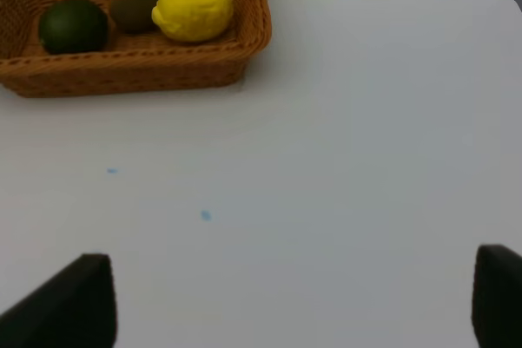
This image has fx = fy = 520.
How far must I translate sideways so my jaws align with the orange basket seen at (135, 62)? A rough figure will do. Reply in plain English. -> 13 cm left, roughly.
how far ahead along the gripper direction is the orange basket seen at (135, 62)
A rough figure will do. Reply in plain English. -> 37 cm forward.
